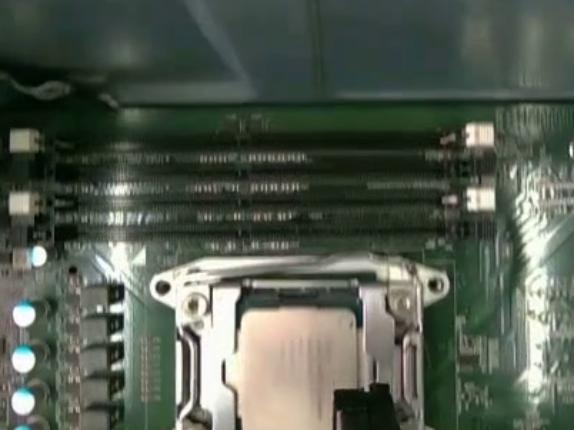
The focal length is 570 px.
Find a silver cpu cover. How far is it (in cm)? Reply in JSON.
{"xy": [274, 332], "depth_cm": 18.7}
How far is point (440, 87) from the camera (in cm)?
18.5
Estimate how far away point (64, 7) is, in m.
0.115
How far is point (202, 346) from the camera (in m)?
0.189
